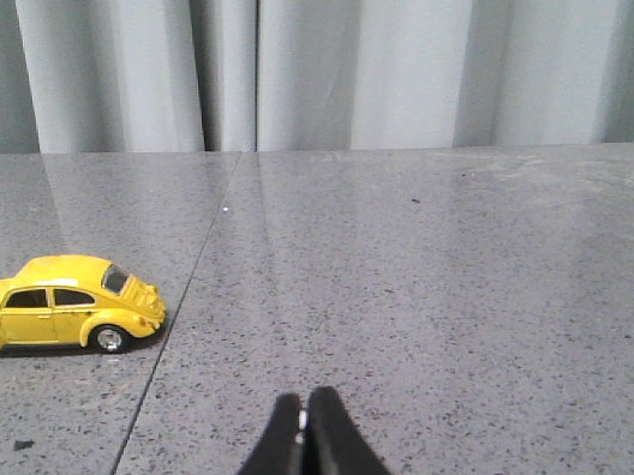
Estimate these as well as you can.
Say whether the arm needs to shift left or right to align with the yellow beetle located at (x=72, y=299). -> Left.
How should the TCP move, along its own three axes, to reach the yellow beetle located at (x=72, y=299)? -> 11.6 cm left / 4.2 cm down / 16.8 cm forward.
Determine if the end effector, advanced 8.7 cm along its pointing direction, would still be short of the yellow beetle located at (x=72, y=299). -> Yes.
